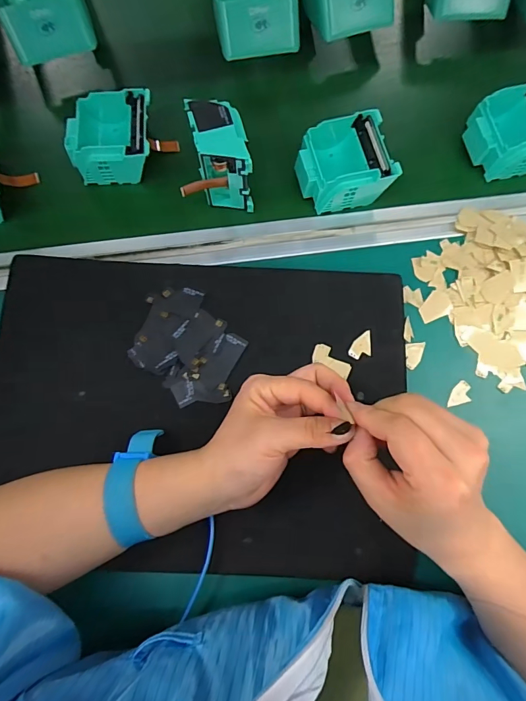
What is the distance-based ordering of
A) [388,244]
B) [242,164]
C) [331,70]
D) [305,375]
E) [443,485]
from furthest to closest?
[331,70]
[388,244]
[242,164]
[305,375]
[443,485]

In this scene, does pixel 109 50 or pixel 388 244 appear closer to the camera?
pixel 388 244

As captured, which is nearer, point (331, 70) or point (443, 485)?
point (443, 485)

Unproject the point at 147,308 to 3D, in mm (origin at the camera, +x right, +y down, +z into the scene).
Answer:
(-98, -36, 342)

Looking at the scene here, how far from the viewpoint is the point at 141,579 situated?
0.308 metres

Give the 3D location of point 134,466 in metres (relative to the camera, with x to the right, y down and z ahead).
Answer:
(-0.087, 0.078, 0.271)

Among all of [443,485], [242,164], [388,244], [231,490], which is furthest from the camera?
[388,244]

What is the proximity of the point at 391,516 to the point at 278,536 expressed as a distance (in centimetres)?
10.9

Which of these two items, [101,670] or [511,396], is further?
[511,396]

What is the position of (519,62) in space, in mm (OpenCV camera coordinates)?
(282, -317, 443)

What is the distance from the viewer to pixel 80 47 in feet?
1.325

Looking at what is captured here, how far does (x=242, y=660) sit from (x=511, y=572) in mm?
171

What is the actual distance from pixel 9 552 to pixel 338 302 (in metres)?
0.298

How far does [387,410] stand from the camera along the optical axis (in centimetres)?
23.0

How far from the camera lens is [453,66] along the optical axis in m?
0.439

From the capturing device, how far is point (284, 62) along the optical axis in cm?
42.7

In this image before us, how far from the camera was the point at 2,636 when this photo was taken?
0.693ft

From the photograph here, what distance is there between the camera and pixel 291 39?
401 millimetres

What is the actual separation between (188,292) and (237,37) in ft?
0.866

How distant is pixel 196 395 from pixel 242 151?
0.651 feet

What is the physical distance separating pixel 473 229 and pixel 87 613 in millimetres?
444

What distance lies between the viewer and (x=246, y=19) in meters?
0.385

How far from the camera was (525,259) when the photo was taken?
0.357 m
